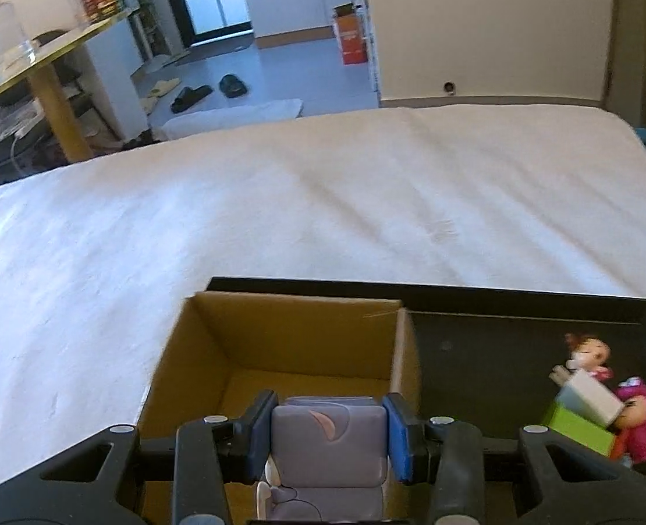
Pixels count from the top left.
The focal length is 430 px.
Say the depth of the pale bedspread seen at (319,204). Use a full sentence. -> Seen from the camera, the pale bedspread seen at (319,204) lies at a depth of 48.2 cm.
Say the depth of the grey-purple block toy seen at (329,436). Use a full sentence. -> Seen from the camera, the grey-purple block toy seen at (329,436) lies at a depth of 10.8 cm.
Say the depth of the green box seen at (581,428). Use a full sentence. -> Seen from the camera, the green box seen at (581,428) lies at a depth of 21.3 cm.
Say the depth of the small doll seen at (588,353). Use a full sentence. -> Seen from the camera, the small doll seen at (588,353) lies at a depth of 26.1 cm.
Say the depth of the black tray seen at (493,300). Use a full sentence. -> Seen from the camera, the black tray seen at (493,300) lies at a depth of 31.7 cm.
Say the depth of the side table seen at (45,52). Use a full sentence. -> Seen from the camera, the side table seen at (45,52) lies at a depth of 70.8 cm.
